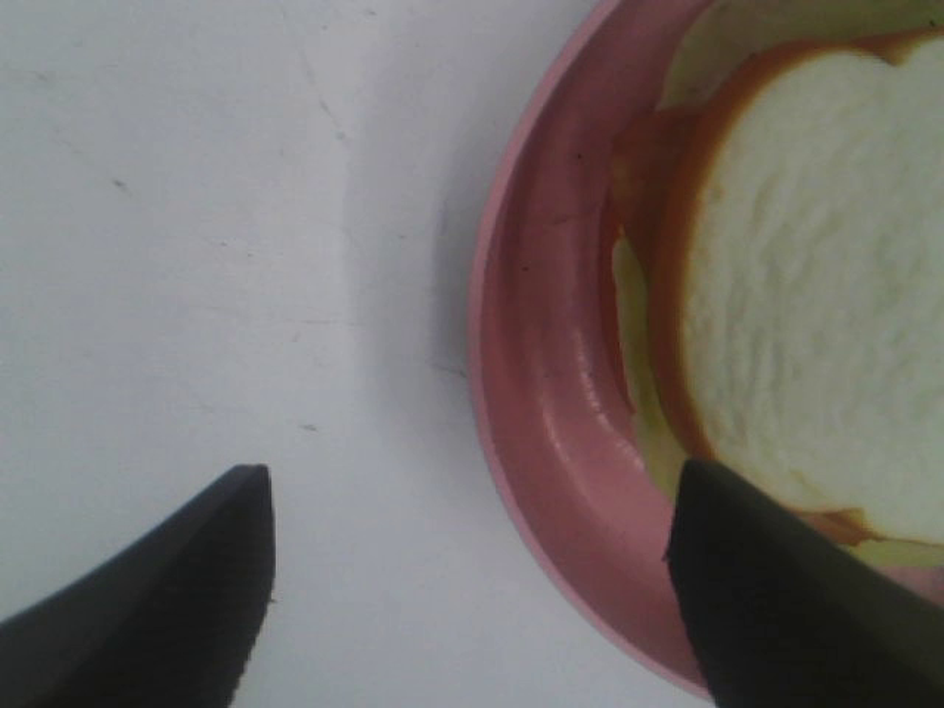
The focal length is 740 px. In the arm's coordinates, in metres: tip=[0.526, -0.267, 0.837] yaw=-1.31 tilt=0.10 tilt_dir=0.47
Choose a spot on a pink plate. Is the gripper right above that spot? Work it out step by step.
Pink plate: at (555, 416)
Spot straight below the gripper: (472, 392)
Error right in the image ≈ 0.023 m
Error up in the image ≈ -0.012 m
Image right, in the arm's axes = (cos(yaw), sin(yaw)) = (cos(-1.31), sin(-1.31)) = (0.258, -0.966)
Image up, in the arm's axes = (-sin(yaw), cos(yaw)) = (0.966, 0.258)
Move = error right × image right + error up × image up = 0.023 × (0.258, -0.966) + (-0.012) × (0.966, 0.258) = (-0.006, -0.025) m
New position = tip + move = (0.526, -0.267) + (-0.006, -0.025) = (0.520, -0.292) m
Length of the move = √((-0.006)² + (-0.025)²) = 0.026 m
Lined up (within 0.02 m)? 0.026 ≥ 0.02, so no
